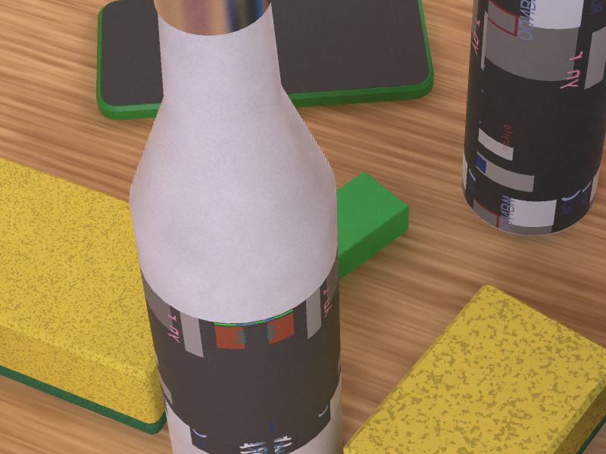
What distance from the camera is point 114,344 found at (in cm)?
55.4

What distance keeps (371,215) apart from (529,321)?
87 millimetres

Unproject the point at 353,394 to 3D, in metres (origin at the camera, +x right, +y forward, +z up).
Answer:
(0.018, 0.584, -0.061)

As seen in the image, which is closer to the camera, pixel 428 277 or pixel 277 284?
pixel 277 284

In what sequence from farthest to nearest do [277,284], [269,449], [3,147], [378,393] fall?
[3,147] → [378,393] → [269,449] → [277,284]

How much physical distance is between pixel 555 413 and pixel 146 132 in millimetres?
226

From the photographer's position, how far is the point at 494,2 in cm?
54.5

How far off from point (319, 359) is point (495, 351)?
8.3cm

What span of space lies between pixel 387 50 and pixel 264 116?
269 mm

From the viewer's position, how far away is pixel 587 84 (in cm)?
56.4

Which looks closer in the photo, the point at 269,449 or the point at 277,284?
the point at 277,284

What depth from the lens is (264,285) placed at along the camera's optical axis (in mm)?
452

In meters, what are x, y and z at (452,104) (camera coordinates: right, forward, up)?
(0.063, 0.676, 0.052)

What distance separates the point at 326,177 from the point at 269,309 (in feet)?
0.136

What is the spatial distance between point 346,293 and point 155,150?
18.8cm

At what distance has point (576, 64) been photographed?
0.553 metres

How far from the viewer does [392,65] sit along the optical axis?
0.680 metres

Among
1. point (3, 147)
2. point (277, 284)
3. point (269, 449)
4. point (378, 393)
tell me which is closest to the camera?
point (277, 284)

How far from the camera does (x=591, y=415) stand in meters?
0.548

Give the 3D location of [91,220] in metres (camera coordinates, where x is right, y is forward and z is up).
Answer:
(-0.078, 0.591, 0.002)

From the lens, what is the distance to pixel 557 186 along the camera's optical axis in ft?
1.974

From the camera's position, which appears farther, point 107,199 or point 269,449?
point 107,199

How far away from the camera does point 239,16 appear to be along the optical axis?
394 mm
